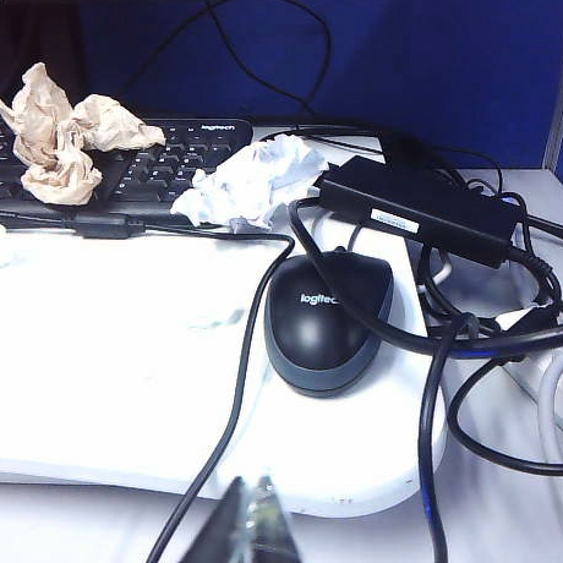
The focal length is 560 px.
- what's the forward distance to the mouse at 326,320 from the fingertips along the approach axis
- Around 13.3 cm
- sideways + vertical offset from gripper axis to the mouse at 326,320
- 1.7 cm to the right, 6.5 cm down
